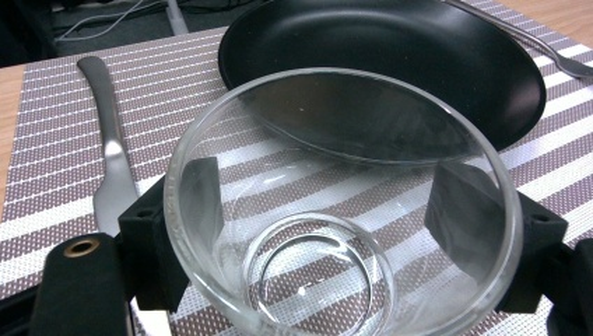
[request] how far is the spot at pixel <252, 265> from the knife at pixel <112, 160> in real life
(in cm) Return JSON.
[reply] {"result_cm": 10.7}
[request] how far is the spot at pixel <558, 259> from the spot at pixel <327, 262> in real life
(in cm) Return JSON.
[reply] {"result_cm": 7.5}
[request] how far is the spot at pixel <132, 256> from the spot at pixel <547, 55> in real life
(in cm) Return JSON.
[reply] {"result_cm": 34.1}
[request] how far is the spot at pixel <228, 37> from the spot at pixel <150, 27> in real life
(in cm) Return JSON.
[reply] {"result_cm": 160.1}
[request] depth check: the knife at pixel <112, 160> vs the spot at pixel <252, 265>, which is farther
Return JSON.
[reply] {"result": "knife at pixel <112, 160>"}
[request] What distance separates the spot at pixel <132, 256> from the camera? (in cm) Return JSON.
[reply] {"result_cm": 6.8}
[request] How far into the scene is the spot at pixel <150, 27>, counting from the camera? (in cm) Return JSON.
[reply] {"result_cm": 152.1}
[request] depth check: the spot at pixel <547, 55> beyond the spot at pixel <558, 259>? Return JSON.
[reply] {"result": true}
